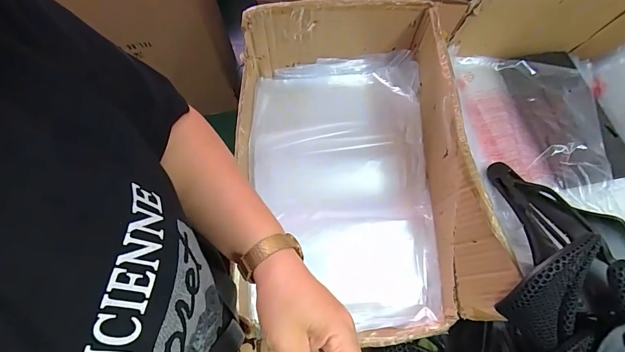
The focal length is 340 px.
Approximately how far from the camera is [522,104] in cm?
57.2

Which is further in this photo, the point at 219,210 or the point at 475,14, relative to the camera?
the point at 475,14

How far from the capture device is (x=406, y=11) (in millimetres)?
479

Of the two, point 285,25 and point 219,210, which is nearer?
point 219,210

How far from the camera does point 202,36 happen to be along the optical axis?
3.973 ft

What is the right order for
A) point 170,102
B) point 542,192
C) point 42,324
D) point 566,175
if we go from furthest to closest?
point 566,175, point 542,192, point 170,102, point 42,324

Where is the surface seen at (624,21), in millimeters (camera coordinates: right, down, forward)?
(493, -243, 530)

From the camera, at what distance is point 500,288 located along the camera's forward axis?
1.301 ft

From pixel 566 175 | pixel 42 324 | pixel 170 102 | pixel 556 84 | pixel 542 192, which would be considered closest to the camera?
pixel 42 324

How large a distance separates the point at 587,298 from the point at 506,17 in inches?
16.43

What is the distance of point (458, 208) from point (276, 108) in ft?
1.10

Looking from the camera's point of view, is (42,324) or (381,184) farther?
(381,184)

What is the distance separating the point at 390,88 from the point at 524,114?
0.745ft

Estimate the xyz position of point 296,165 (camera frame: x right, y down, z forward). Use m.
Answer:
(-0.026, -0.017, 0.563)

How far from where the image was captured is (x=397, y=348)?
48.8 cm

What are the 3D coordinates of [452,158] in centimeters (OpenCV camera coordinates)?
(17.9, -2.2, 43.6)

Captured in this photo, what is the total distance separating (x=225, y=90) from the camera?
1368 mm

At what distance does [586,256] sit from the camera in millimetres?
350

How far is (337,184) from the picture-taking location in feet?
1.78

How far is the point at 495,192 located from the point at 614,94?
10.66 inches

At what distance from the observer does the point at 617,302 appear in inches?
15.45

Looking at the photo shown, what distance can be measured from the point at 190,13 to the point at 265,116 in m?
0.77

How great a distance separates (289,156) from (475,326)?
38.4 centimetres
